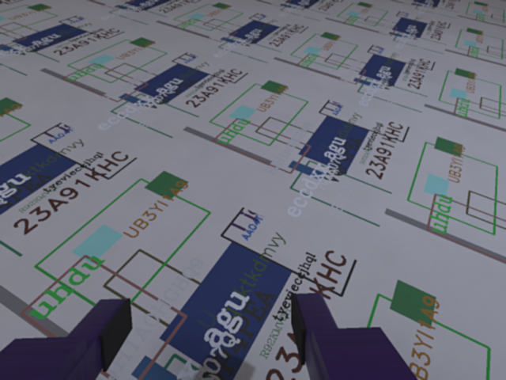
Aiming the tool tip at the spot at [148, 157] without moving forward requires 61 mm to the left and 60 mm up.
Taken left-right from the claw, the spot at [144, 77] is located 89 mm to the left.
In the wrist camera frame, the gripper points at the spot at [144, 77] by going up.
